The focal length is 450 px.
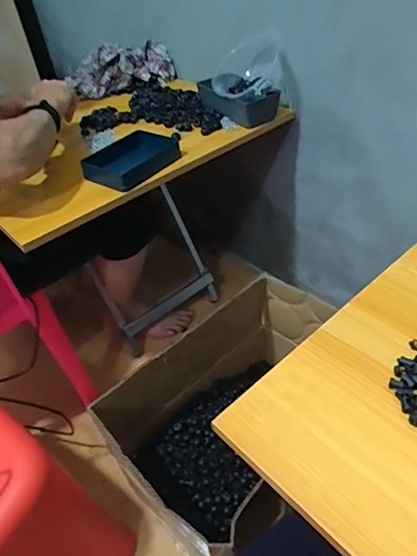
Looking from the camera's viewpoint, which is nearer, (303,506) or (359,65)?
(303,506)

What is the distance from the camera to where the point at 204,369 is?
0.879 m

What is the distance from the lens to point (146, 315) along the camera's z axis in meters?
1.122

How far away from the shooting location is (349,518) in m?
0.341

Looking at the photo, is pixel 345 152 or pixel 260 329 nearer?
pixel 345 152

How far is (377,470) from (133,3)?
112.5cm

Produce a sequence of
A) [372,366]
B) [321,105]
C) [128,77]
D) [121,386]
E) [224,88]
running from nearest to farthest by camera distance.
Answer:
[372,366], [121,386], [321,105], [224,88], [128,77]

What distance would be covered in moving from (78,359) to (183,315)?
28.5 centimetres

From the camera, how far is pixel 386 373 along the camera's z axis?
41.9cm

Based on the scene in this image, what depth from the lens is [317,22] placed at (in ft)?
2.554

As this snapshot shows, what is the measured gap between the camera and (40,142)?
70.0 centimetres

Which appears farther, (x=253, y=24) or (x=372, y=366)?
(x=253, y=24)

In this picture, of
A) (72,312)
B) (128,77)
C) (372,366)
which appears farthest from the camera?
(72,312)

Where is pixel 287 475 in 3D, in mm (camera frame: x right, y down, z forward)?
(65, 164, 369)

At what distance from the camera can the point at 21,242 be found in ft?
2.094

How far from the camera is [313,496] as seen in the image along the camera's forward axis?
14.02 inches

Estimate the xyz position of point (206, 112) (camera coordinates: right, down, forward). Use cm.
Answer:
(-0.5, -33.5, 90.5)

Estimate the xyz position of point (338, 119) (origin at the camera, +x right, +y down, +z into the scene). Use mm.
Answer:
(240, -292, 824)

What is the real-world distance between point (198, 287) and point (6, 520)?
0.728 meters

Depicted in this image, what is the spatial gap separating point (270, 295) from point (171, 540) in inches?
18.90

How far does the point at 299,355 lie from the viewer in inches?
17.49

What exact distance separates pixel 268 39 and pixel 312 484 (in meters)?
0.774

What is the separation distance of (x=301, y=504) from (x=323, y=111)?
70.6cm
